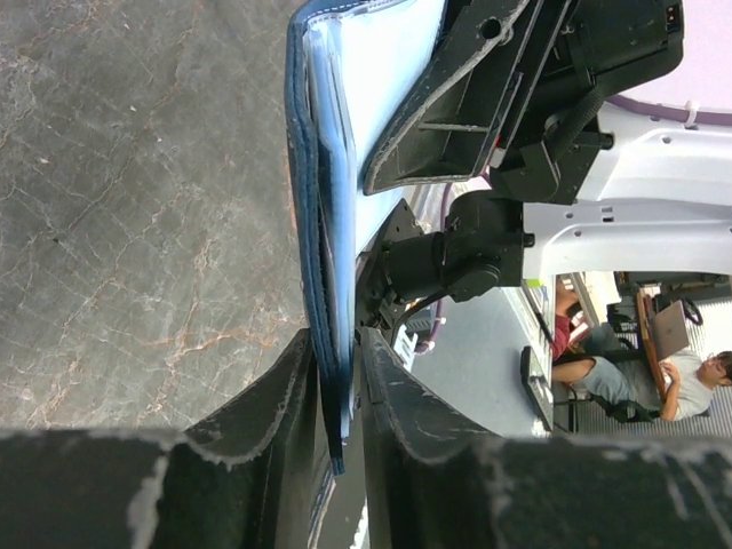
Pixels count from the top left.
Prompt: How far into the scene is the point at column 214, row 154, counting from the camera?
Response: 354mm

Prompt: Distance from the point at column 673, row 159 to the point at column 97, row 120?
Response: 360mm

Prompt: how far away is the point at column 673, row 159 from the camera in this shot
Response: 328mm

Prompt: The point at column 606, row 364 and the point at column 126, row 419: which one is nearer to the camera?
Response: the point at column 126, row 419

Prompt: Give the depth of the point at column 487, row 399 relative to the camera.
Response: 698mm

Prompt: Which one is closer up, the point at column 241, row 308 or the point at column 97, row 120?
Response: the point at column 97, row 120

